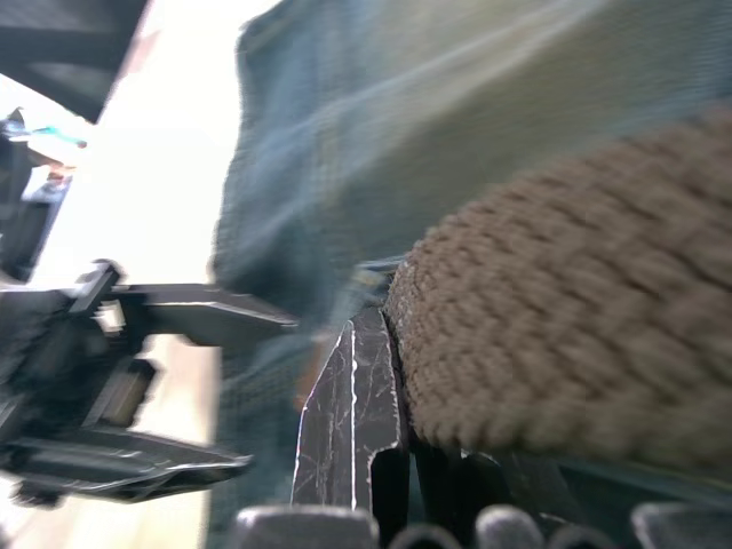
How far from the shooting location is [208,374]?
208 millimetres

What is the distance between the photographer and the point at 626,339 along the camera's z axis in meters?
0.041

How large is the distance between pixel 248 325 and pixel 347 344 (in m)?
0.100

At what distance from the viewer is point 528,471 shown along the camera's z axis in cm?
6.1

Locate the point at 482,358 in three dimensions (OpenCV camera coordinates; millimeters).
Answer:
(14, 10, 54)

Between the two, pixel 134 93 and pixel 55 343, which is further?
pixel 134 93

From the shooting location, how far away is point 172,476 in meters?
0.125

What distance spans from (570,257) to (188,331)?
160 mm

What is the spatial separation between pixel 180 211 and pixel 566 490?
279mm

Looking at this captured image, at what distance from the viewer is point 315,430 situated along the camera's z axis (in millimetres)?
64

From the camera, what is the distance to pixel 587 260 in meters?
0.048

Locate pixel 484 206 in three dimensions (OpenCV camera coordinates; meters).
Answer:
(0.016, -0.009, 0.063)

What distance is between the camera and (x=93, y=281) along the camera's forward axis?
0.170 metres

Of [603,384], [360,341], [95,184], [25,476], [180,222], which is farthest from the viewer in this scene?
[95,184]

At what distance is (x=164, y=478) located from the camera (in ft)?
0.406

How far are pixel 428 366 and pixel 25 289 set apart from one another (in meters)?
0.167

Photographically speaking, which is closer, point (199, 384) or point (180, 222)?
point (199, 384)

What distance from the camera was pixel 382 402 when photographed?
0.063 m

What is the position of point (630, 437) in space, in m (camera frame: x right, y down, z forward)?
(0.024, 0.015, 0.040)

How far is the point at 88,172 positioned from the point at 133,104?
0.352 ft

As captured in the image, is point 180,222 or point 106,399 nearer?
point 106,399

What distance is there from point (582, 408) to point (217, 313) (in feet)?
0.480

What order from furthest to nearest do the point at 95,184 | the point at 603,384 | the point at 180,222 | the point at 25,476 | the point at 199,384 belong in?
the point at 95,184 → the point at 180,222 → the point at 199,384 → the point at 25,476 → the point at 603,384
